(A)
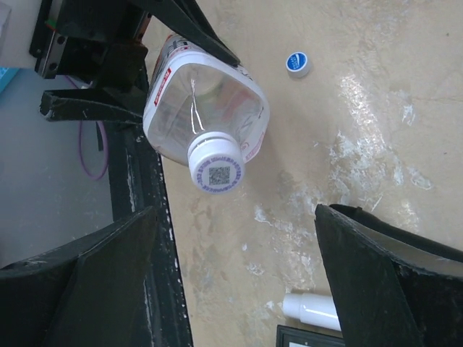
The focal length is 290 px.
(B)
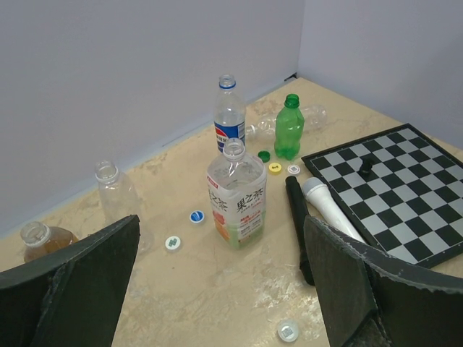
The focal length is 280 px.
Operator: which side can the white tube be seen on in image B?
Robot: right
